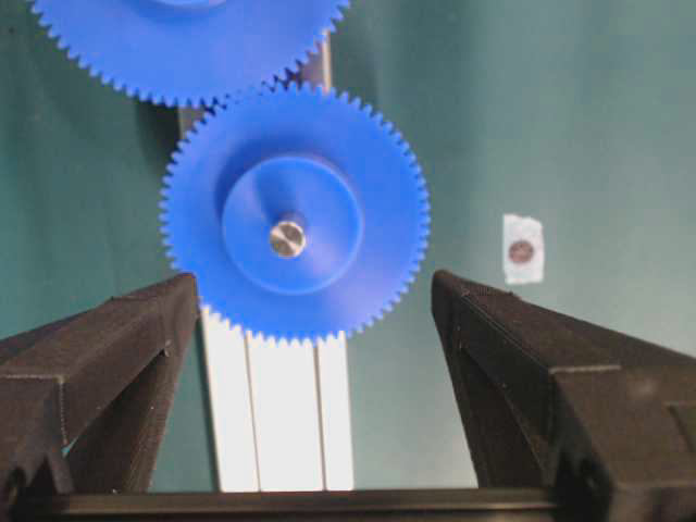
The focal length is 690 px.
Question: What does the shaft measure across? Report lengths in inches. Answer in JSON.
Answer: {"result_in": 0.5}

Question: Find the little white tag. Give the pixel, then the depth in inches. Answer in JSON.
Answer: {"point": [523, 248], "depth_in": 12.5}

